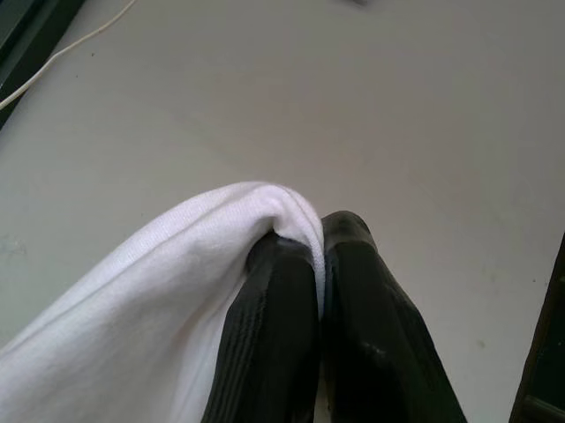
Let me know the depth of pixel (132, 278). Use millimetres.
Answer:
71 millimetres
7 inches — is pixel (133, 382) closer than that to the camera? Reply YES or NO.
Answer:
YES
